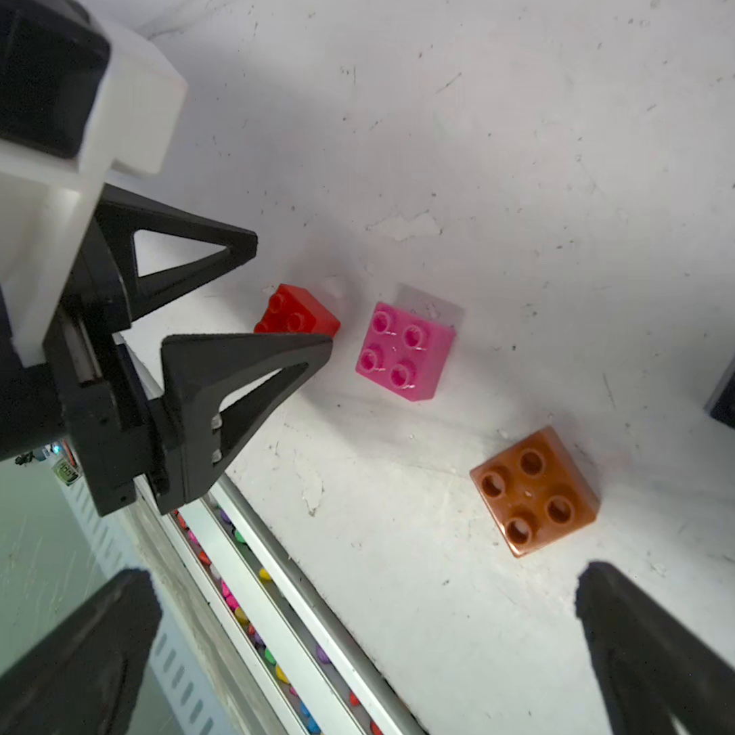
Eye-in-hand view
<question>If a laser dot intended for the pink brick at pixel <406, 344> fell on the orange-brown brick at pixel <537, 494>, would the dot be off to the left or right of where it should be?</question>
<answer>right</answer>
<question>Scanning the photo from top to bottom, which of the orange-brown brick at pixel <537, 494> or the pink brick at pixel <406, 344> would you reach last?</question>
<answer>the orange-brown brick</answer>
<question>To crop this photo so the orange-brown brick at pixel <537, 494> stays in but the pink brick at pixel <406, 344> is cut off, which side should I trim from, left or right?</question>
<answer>left</answer>
